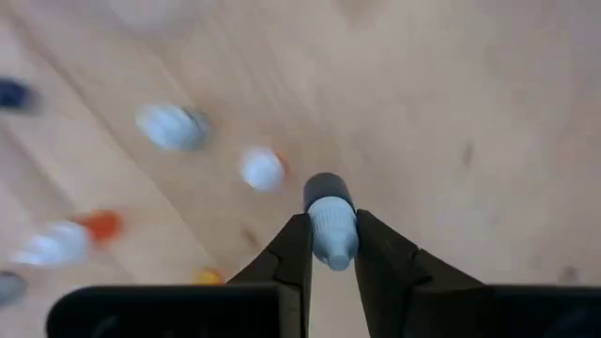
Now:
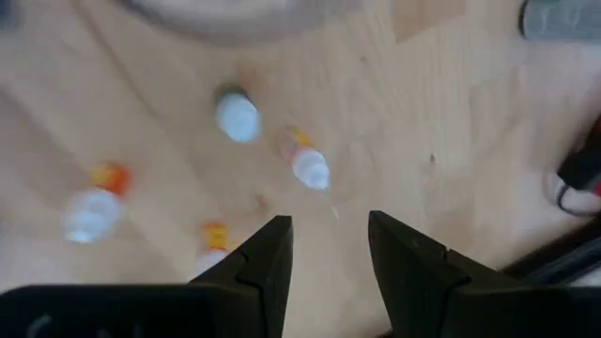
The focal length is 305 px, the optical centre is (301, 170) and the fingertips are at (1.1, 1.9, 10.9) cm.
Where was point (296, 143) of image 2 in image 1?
[273, 165]
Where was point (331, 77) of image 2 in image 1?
[288, 83]
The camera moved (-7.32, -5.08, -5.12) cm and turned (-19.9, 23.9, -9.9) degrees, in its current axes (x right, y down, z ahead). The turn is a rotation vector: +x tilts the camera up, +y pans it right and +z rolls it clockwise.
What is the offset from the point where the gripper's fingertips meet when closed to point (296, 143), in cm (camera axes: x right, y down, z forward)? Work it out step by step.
Same point in image 1: (273, 165)
Lens distortion: small
Corrected for the turn = (273, 165) rotated by (19.9, -23.9, 9.9) degrees = (134, 25)
Shift in x = 134 - 296 = -162 px
Pixels from centre = 134 - 301 = -167 px
Depth = (focal length * move right - pixels from centre * move ahead) / shift = (305 * (-7.32) - (-167) * (-5.12)) / (-162) = (-2232.6 - 855.04) / (-162) = -3087.64 / (-162) = 19.1 cm
Right of the camera = (x - centre x) * depth / focal length = (296 - 301) * 19.1 / 305 = -0.3 cm
Down from the camera = (y - centre y) * depth / focal length = (143 - 170) * 19.1 / 305 = -1.7 cm
Offset = (right, down, depth) - fingertips = (-0.3, -1.7, 19.1) - (1.1, 1.9, 10.9) = (-1.4, -3.6, 8.2) cm
Would the fingertips close on that exact spot? no
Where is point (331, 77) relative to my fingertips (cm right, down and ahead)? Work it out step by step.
Same point in image 1: (288, 83)
Lens distortion: small
Corrected for the turn = (288, 83) rotated by (19.9, -23.9, 9.9) degrees = (165, -85)
Shift in x = 165 - 331 = -166 px
Pixels from centre = 165 - 301 = -136 px
Depth = (focal length * move right - pixels from centre * move ahead) / shift = (305 * (-7.32) - (-136) * (-5.12)) / (-166) = (-2232.6 - 696.32) / (-166) = -2928.92 / (-166) = 17.6 cm
Right of the camera = (x - centre x) * depth / focal length = (331 - 301) * 17.6 / 305 = 1.7 cm
Down from the camera = (y - centre y) * depth / focal length = (77 - 170) * 17.6 / 305 = -5.4 cm
Offset = (right, down, depth) - fingertips = (1.7, -5.4, 17.6) - (1.1, 1.9, 10.9) = (0.6, -7.3, 6.7) cm
Would the fingertips close on that exact spot? no
